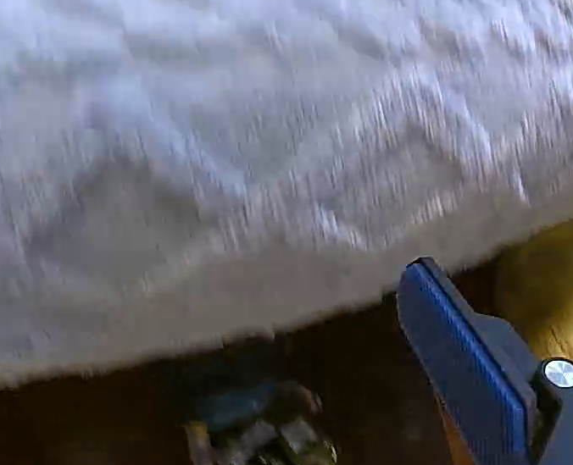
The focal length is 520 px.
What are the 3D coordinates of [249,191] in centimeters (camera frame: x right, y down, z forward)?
(-1.1, -1.3, 16.1)

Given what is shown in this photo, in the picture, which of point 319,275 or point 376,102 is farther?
point 319,275

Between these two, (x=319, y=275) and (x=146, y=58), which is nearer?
(x=146, y=58)

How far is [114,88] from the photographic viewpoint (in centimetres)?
13.3

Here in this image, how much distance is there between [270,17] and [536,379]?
4.87 inches

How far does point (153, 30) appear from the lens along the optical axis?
0.450 ft

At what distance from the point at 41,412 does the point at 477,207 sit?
49.5 centimetres

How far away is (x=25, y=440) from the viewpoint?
49.0 cm

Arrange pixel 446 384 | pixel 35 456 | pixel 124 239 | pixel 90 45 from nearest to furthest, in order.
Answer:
pixel 446 384 < pixel 90 45 < pixel 124 239 < pixel 35 456

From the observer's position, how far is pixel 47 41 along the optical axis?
0.127 metres

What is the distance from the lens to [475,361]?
0.084 m

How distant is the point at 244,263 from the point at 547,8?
6.57 inches

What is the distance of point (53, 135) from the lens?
0.422ft

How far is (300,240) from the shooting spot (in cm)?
18.6

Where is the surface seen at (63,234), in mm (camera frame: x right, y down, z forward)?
(-64, 2, 142)

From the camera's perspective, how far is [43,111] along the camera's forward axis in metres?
0.126

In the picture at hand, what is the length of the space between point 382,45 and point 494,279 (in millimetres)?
579

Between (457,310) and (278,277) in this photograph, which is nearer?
(457,310)

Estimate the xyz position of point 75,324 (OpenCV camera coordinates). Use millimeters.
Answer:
(-75, 36, 178)

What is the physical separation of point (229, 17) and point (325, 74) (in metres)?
0.035

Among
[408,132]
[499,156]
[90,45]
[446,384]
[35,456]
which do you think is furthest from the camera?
[35,456]

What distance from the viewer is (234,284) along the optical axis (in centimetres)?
19.4
